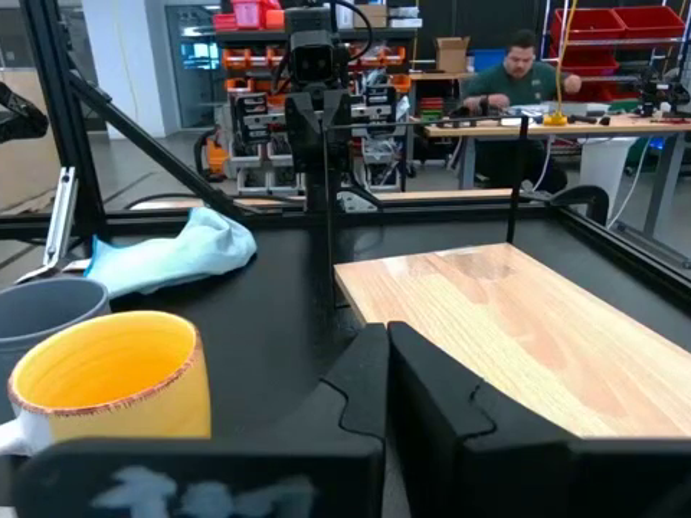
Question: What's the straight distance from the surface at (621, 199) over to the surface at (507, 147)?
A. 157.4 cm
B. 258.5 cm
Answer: A

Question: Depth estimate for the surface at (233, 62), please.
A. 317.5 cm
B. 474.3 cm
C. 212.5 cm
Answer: C

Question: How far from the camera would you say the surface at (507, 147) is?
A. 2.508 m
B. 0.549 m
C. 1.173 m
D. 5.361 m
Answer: A

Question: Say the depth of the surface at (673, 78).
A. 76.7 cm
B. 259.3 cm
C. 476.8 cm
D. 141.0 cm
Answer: B

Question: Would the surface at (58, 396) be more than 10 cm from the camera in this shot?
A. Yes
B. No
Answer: A

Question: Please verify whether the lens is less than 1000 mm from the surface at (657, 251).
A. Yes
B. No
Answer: B

